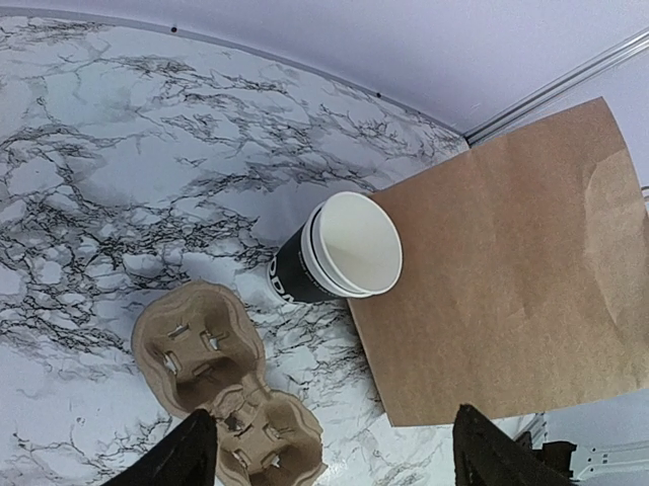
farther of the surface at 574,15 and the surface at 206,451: the surface at 574,15
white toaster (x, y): white toaster not visible
